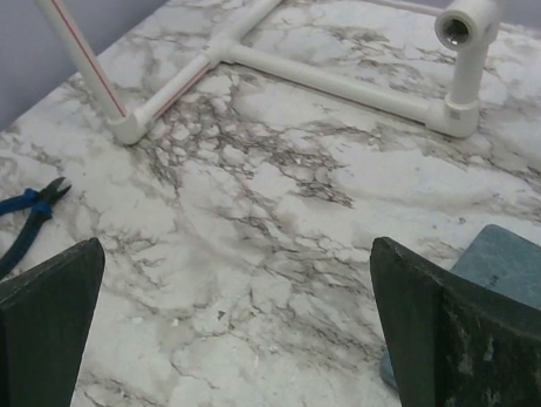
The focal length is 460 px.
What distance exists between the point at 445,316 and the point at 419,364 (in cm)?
2.1

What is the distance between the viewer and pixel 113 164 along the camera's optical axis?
598 millimetres

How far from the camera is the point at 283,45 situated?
67.0 cm

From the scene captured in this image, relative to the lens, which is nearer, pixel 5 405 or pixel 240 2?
pixel 5 405

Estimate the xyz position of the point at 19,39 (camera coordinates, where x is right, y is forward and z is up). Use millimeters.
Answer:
(-407, 714, 266)

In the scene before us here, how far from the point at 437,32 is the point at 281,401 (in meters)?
0.331

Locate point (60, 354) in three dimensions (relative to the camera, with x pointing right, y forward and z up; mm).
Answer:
(-53, 115, -38)

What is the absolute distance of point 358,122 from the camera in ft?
1.792

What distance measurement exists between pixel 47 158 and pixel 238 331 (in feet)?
1.315

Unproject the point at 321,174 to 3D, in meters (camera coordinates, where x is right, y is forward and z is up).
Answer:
(0.056, 0.512, 0.033)

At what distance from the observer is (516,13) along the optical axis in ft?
1.933

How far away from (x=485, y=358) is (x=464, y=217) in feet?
1.299

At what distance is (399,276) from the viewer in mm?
120

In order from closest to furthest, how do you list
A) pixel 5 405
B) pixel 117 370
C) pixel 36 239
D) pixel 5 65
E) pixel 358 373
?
pixel 5 405 → pixel 358 373 → pixel 117 370 → pixel 36 239 → pixel 5 65

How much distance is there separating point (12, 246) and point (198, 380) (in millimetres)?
292

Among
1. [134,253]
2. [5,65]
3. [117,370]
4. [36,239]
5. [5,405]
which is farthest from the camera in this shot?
[5,65]

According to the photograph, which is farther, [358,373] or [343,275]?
[343,275]

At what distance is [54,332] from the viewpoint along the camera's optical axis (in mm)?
112

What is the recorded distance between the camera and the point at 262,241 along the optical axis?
0.477 meters

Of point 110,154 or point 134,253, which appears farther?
point 110,154

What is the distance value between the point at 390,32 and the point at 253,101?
216mm

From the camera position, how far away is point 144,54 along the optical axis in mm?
744

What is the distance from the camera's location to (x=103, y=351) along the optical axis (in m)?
0.441
